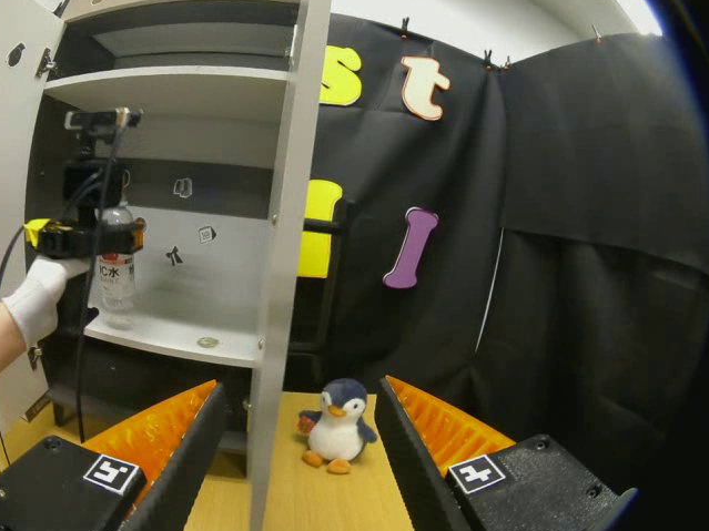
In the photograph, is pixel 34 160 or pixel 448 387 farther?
pixel 448 387

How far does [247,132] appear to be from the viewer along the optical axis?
0.525m

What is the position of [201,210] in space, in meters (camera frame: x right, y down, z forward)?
(-0.268, -0.115, 0.547)

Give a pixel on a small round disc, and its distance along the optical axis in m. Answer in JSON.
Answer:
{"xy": [208, 341], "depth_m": 0.430}

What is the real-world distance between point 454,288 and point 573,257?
1.404 ft

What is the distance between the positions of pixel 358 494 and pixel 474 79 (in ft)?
4.342

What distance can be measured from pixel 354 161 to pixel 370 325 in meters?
0.556

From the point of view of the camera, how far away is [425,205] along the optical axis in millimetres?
981

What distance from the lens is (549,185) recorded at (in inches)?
32.92

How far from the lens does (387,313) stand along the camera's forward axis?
1.036 meters

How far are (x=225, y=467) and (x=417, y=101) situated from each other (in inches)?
46.35

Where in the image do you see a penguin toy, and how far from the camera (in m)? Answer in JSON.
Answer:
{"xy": [337, 422], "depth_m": 0.526}

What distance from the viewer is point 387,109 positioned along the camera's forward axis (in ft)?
2.920

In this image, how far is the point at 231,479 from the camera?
18.42 inches

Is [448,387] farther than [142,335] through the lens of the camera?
Yes

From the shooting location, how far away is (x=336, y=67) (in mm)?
821

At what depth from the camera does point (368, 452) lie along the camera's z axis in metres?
0.582

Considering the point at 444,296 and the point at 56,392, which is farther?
the point at 444,296

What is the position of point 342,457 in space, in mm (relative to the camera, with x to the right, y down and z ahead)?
(-4, 395, 516)
